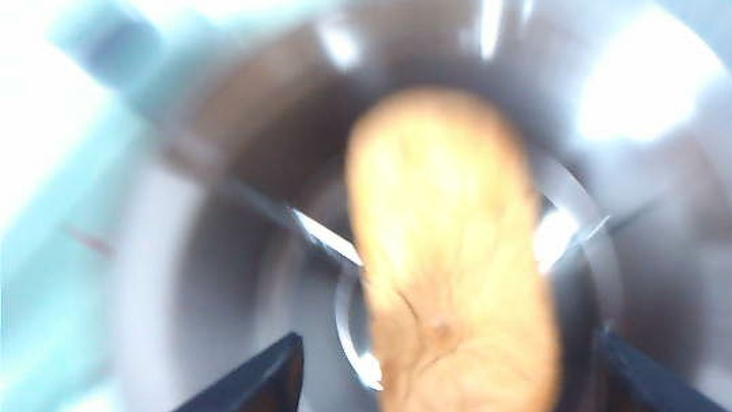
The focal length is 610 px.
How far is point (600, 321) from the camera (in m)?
0.242
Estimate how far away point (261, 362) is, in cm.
10.6
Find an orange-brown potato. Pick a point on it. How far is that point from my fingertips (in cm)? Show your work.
Where the fingertips would meet: pixel (451, 352), depth ~ 12.3 cm
Orange-brown potato: pixel (456, 273), depth ~ 13.9 cm
Forward = object depth - fingertip depth = 13.9 - 12.3 = 1.6 cm
Right of the fingertips ~ 0.1 cm
Down from the fingertips ~ -1.4 cm
Distance = sqrt(forward**2 + right**2 + down**2) = sqrt(1.6**2 + 0.1**2 + (-1.4)**2) = 2.1 cm
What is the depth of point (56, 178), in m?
0.182
